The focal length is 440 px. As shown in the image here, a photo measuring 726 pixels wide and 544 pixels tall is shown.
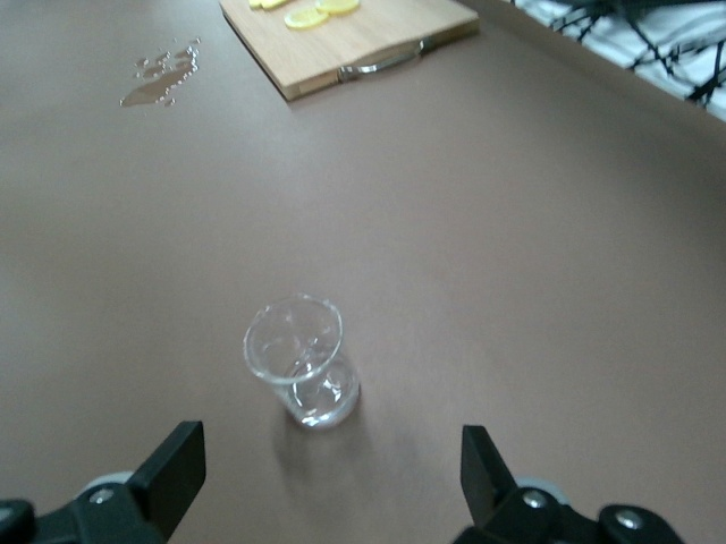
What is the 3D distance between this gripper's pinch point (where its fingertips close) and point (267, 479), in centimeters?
8.3

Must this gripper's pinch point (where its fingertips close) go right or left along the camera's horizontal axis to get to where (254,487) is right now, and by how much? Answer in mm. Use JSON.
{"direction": "left", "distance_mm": 45}

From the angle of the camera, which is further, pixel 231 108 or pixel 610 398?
pixel 231 108

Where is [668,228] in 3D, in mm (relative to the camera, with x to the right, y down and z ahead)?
(197, -30, 283)

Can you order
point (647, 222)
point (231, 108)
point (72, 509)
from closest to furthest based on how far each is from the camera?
point (72, 509), point (647, 222), point (231, 108)

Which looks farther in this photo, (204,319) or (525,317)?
(204,319)

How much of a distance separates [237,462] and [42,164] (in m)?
0.419

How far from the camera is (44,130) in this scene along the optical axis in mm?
510

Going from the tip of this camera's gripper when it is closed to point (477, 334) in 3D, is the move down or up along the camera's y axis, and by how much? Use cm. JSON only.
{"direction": "up", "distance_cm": 2.4}

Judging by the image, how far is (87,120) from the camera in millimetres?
509

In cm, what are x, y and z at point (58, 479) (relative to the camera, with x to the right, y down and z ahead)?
(-16.9, 11.3, 23.9)

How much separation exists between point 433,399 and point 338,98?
0.336 meters

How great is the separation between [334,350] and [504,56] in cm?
37.6

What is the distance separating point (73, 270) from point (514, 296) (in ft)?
1.095

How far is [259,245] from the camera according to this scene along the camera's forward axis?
33.1cm

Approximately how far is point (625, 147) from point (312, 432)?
12.24 inches

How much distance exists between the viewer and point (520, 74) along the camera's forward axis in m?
0.427

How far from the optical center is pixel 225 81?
0.517 meters

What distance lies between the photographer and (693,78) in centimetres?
38.0

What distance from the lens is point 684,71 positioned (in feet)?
1.282

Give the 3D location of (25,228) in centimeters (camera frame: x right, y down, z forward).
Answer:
(-30.9, -4.2, 39.4)

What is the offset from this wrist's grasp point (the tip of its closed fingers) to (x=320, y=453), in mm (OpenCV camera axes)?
(-13, 33, 63)

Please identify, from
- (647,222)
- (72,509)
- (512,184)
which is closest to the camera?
(72,509)

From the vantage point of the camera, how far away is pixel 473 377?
239 mm

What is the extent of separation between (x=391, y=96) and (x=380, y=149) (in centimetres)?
8.7

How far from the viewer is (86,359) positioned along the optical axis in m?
0.288
